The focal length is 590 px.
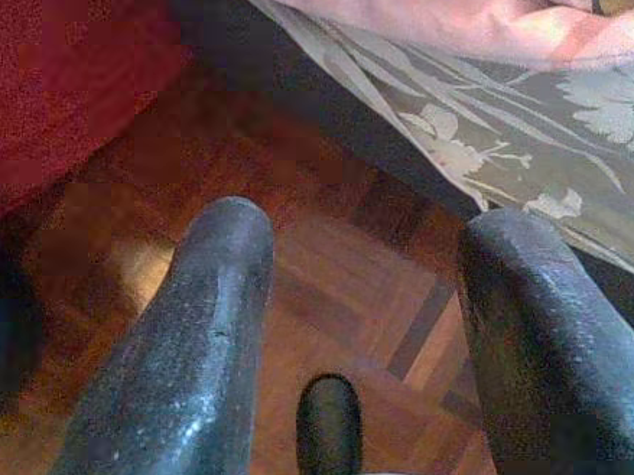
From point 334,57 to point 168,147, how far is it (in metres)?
0.336

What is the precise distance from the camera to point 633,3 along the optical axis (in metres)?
0.242

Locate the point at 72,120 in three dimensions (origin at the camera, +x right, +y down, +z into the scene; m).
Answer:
(-0.244, -0.117, 0.574)

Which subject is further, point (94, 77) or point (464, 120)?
point (94, 77)

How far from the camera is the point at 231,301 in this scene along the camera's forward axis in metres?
0.070

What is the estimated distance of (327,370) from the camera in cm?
66.2

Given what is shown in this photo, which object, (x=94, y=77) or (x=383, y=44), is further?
(x=94, y=77)

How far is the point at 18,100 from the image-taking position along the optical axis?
0.489 m

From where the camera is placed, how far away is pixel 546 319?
2.66 inches

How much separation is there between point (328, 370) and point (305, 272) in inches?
4.46

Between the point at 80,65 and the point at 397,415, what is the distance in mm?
488

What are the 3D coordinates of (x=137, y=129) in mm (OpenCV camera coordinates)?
(-213, -128, 683)

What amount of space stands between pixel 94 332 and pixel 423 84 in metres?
0.482

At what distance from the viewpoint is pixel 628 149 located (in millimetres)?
333

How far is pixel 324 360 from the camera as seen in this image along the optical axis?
66.3 centimetres

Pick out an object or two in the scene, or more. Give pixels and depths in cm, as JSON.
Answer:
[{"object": "wooden parquet floor", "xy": [178, 181], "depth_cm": 68.2}]

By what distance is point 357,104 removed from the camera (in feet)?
1.579

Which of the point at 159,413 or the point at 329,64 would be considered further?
the point at 329,64
